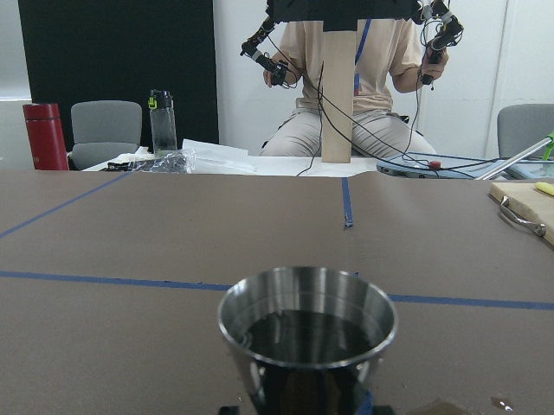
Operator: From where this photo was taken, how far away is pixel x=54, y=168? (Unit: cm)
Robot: roughly 83.8 cm
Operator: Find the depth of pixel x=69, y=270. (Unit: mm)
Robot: roughly 386 mm
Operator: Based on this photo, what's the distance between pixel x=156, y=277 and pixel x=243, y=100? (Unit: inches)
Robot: roughly 90.7 in
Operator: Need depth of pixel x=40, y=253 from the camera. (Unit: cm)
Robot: roughly 42.3 cm
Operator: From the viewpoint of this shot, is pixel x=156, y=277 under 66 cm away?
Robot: yes
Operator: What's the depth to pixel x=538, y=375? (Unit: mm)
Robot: roughly 244 mm
